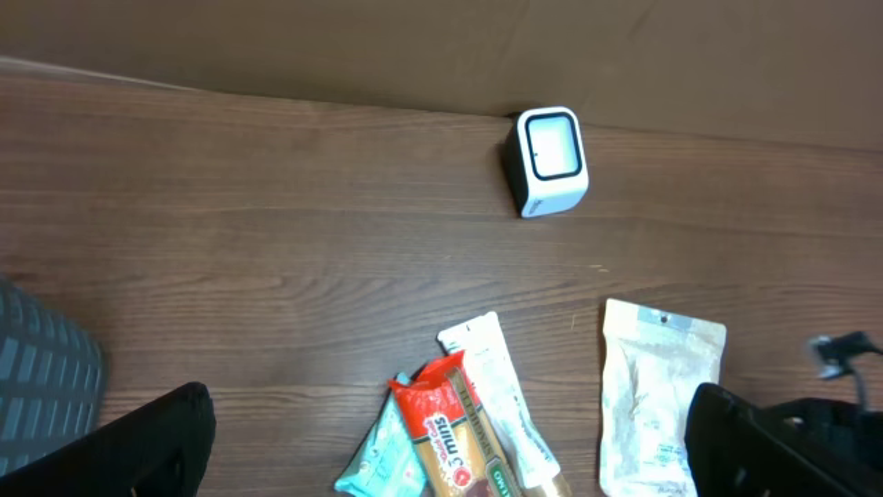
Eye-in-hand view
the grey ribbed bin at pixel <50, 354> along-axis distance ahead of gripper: 21 centimeters.
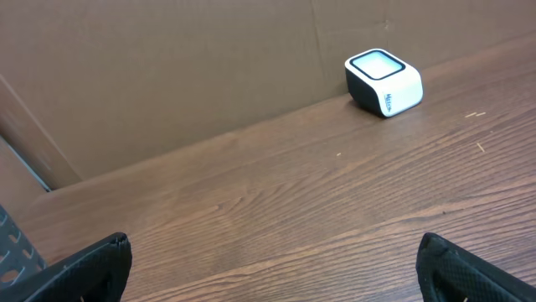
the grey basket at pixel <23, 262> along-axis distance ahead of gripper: 11 centimeters.
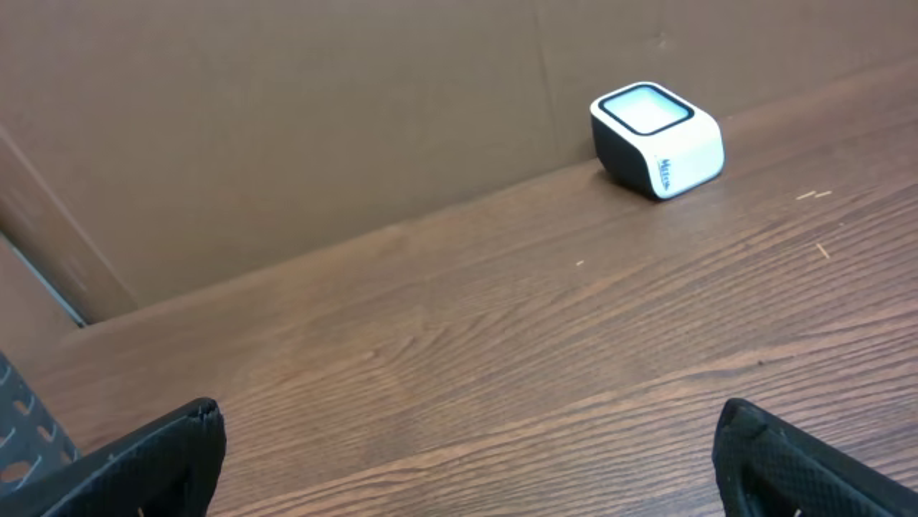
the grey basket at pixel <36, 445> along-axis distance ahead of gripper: 12 centimeters.
